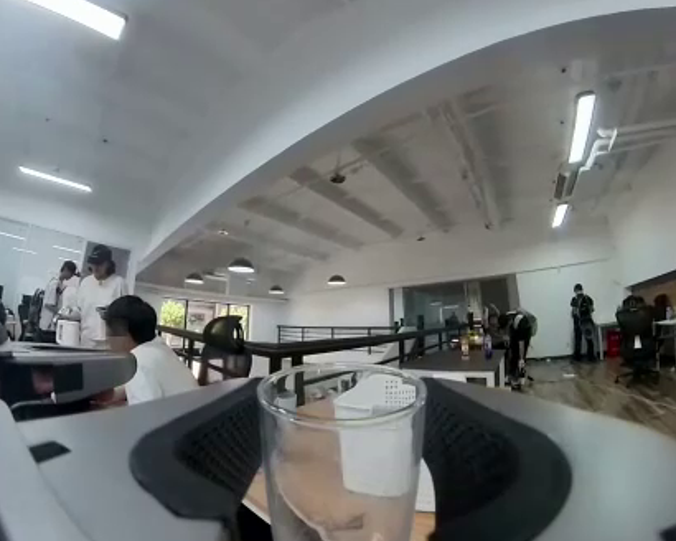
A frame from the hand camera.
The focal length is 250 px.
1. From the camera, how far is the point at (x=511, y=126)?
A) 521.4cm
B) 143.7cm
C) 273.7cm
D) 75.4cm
C)
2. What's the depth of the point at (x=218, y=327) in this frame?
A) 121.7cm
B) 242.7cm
A)
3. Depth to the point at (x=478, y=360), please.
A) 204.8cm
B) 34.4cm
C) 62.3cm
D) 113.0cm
A)
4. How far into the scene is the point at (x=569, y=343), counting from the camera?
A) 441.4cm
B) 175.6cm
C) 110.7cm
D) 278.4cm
A)
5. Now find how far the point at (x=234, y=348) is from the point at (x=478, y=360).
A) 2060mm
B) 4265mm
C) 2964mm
A)
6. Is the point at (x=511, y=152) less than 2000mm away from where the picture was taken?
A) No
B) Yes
A)
